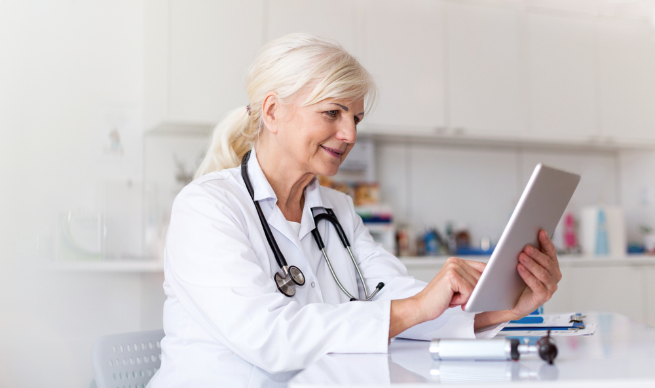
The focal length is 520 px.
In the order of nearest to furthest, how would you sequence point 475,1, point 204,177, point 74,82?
1. point 204,177
2. point 74,82
3. point 475,1

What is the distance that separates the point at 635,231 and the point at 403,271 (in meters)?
3.14

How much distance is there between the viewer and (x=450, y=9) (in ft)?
10.4

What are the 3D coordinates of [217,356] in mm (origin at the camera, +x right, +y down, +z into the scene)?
(-220, 324, 1043)

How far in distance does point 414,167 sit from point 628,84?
5.20 feet

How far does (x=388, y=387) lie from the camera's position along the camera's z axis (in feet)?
2.16

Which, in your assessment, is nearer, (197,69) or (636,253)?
(197,69)

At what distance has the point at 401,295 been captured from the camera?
1.30m

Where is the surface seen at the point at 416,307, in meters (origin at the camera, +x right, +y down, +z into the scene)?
(0.16, 0.21, 0.97)

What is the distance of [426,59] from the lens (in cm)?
310

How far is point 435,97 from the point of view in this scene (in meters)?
3.10

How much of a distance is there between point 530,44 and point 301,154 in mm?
2611

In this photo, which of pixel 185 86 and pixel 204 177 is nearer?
pixel 204 177

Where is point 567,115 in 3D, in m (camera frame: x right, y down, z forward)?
(1.56, -0.51, 3.41)

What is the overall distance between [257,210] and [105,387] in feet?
1.62

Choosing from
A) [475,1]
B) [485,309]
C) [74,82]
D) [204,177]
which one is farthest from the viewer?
[475,1]

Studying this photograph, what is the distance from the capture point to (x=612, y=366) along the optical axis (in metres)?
0.78

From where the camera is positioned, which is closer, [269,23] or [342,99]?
[342,99]

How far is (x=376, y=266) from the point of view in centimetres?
140

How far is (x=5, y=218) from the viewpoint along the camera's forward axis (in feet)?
6.98

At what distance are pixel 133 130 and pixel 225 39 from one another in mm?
695

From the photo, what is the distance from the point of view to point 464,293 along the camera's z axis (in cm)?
97

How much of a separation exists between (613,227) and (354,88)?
9.56ft
